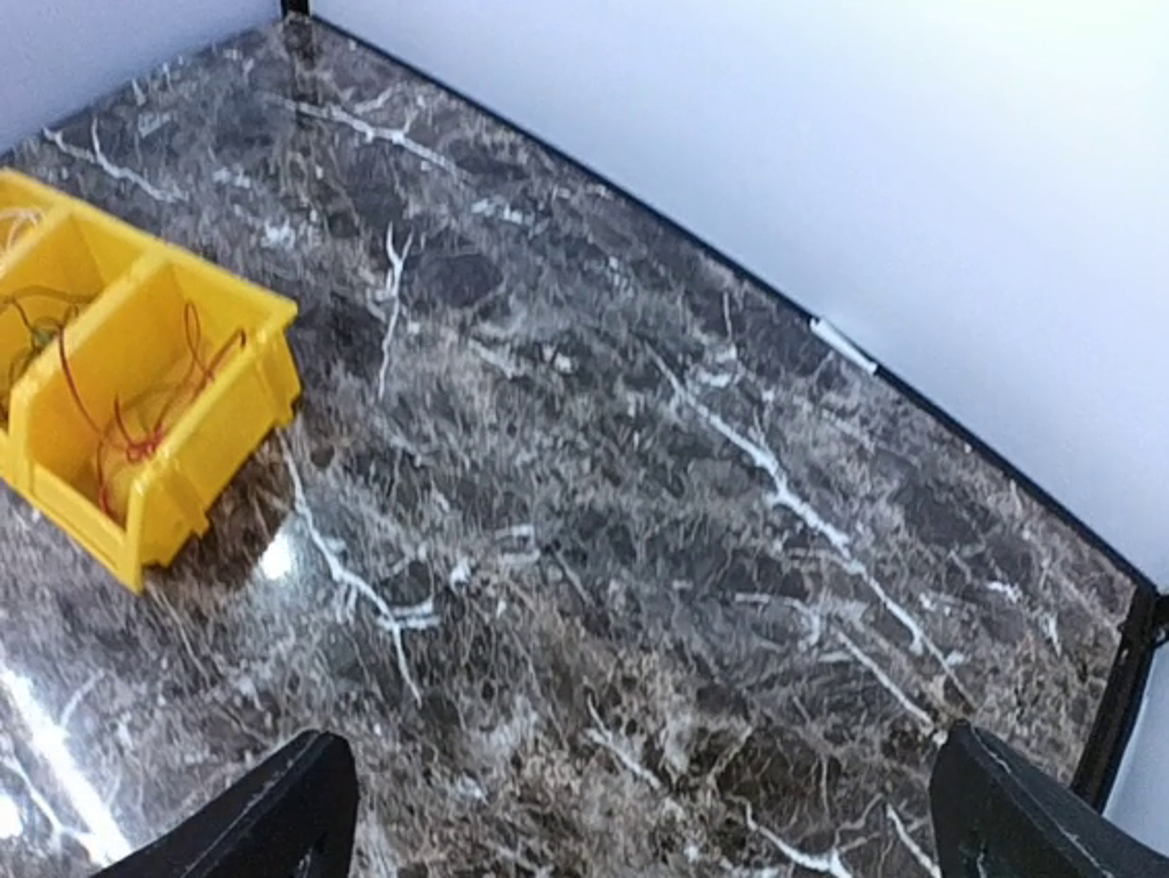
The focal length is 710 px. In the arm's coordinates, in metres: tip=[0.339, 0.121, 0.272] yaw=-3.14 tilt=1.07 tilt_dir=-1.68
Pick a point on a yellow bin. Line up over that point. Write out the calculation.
Yellow bin: pixel (149, 377)
Where the gripper would land: (534, 830)
Offset right in the image ≈ -0.277 m
Offset up in the image ≈ 0.231 m
Image right, in the arm's axes = (cos(yaw), sin(yaw)) = (cos(-3.14), sin(-3.14)) = (-1.000, -0.002)
Image up, in the arm's axes = (-sin(yaw), cos(yaw)) = (0.002, -1.000)
Move = offset right × image right + offset up × image up = -0.277 × (-1.000, -0.002) + 0.231 × (0.002, -1.000) = (0.277, -0.230) m
New position = tip + move = (0.339, 0.121) + (0.277, -0.230) = (0.616, -0.109) m
Length of the move = √(0.277² + (-0.230)²) = 0.360 m
Already lined up (within 0.02 m)? 0.360 ≥ 0.02, so no
